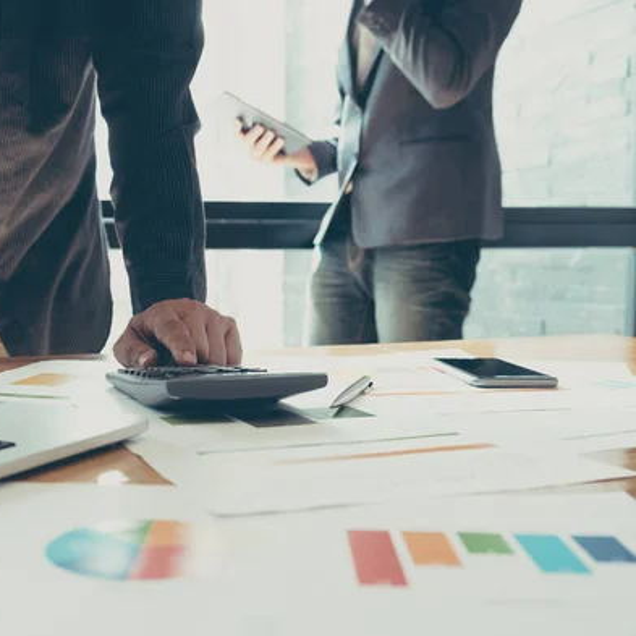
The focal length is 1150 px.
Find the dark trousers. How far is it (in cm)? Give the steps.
Location: (392, 292)
Edges: (313, 300), (473, 284)
Apparent span = √((473 − 313)² + (300 − 284)²) = 161 px
Actual span ≈ 31.8 cm
Distance = focal length × actual span ÷ apparent span = 1150 × 31.8 ÷ 161 = 227.1 cm
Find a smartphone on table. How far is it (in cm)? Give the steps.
Location: (496, 373)
Edges: (436, 360), (557, 382)
Apparent span = √((557 − 436)² + (382 − 360)²) = 123 px
Actual span ≈ 12.8 cm
Distance = focal length × actual span ÷ apparent span = 1150 × 12.8 ÷ 123 = 119.7 cm
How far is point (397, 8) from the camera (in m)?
2.089
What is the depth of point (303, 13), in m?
2.870
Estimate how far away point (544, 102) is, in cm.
320.6
